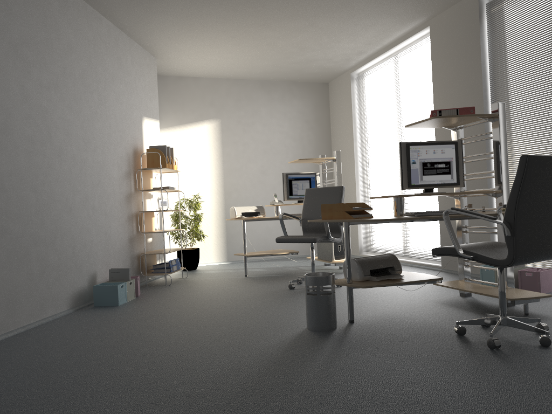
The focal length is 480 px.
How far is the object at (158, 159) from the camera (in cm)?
583.4
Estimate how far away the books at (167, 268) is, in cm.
587.6
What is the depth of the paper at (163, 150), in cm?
585.4
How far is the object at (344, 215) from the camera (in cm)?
355.6
